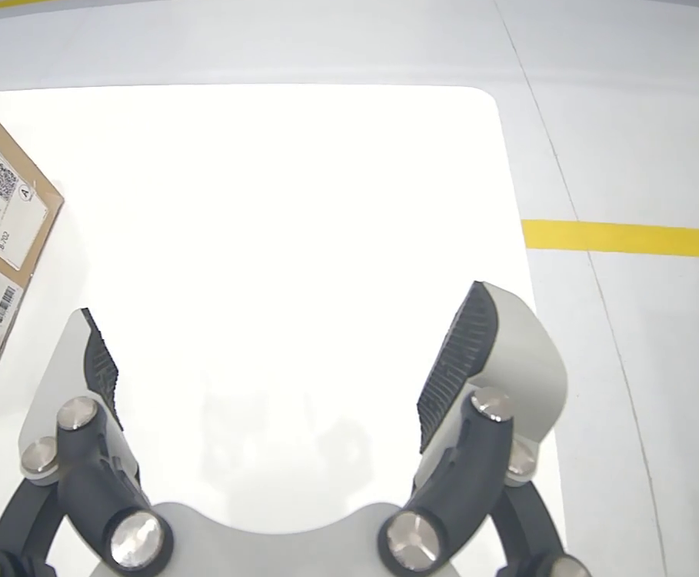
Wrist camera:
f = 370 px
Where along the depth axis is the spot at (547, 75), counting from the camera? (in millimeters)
1468 millimeters.
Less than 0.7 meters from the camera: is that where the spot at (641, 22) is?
No.
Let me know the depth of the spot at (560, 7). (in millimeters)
1696 millimeters.
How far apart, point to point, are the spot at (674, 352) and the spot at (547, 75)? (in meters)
1.095 meters.
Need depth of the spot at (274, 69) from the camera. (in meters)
1.435 meters.
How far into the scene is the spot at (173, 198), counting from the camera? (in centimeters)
35.2 centimeters.
